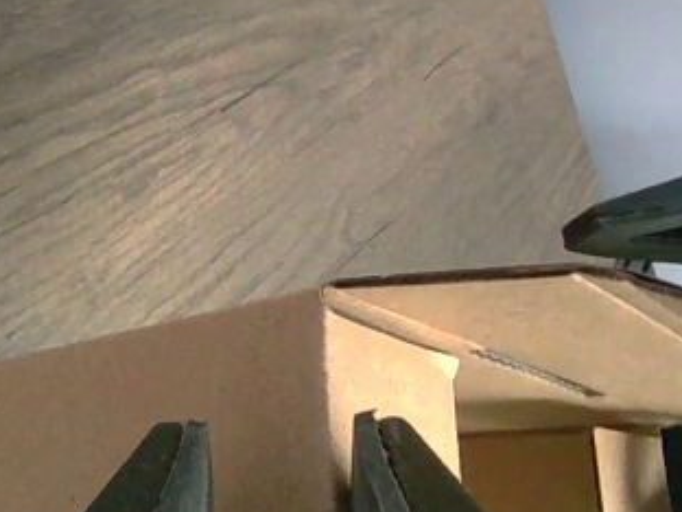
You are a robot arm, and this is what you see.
I'm trying to tell which is farther from the camera, point (49, 106) or point (396, 460).
Answer:
point (49, 106)
closer to camera: point (62, 71) or point (510, 88)?
Answer:
point (62, 71)
Estimate the distance from the camera to point (621, 90). (in metres)
Answer:
~0.779 m
Tell me the distance from the viewpoint to point (51, 3). (in metres)
Answer:
~0.310 m
the depth at point (541, 456) (metres)?
Answer:
~0.177 m
